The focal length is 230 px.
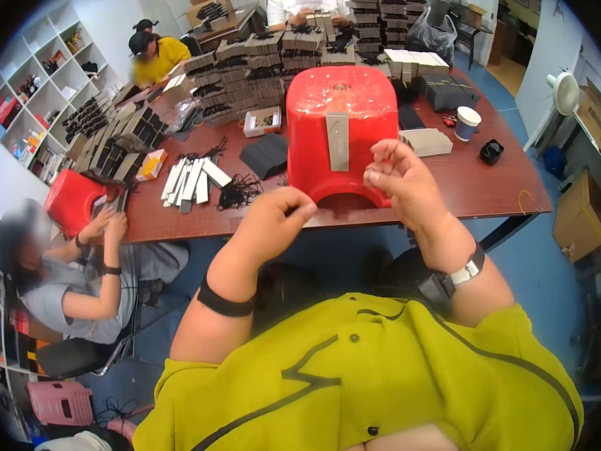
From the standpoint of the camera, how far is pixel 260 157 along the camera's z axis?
58.2cm

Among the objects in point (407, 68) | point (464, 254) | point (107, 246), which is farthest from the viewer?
point (407, 68)

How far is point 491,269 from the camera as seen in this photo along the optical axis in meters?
0.25

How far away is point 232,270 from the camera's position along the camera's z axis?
0.874ft

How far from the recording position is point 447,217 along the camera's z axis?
25.8cm

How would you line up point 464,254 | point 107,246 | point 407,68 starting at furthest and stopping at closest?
point 407,68, point 107,246, point 464,254

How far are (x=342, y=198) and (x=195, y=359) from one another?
42.3cm

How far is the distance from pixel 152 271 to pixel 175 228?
621 mm

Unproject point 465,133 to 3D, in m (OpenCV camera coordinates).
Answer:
(0.498, -0.282, 0.528)

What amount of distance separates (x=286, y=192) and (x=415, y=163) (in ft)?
0.56

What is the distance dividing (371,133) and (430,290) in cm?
25.2

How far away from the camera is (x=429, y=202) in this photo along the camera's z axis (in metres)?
0.25

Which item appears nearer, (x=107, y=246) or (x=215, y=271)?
(x=215, y=271)

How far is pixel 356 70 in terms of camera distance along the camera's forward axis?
399 mm

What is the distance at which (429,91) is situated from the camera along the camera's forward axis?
1.929ft

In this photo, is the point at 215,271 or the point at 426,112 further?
the point at 426,112

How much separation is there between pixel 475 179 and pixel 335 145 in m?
0.43

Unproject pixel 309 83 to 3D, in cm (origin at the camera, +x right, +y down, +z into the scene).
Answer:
(1.9, -28.1, 39.4)

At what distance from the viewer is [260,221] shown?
27.2cm

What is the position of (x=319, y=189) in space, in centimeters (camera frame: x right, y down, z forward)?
(4.0, -7.5, 47.5)

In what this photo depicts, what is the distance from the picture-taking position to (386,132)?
339mm

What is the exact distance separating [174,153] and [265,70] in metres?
0.43
